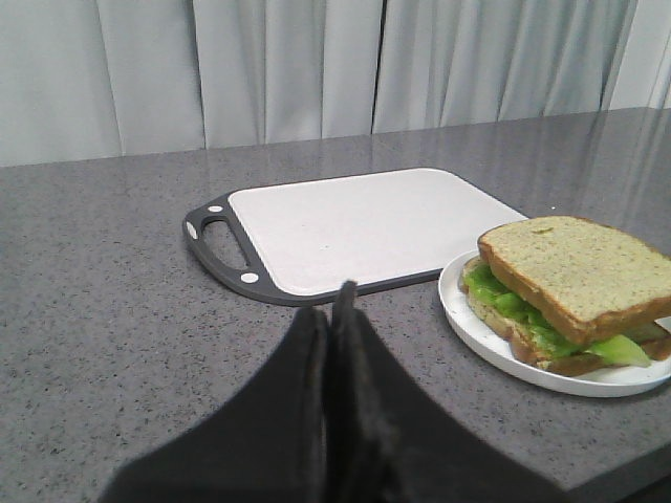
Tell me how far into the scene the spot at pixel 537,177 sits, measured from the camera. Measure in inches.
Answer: 28.0 in
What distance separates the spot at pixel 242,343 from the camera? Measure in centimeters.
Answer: 37.6 cm
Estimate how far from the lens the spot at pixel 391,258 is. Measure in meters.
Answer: 0.481 m
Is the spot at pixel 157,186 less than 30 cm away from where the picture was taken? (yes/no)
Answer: no
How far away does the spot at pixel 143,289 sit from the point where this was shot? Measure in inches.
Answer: 17.0 in
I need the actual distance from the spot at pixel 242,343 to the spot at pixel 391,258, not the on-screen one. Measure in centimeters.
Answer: 16.9 cm
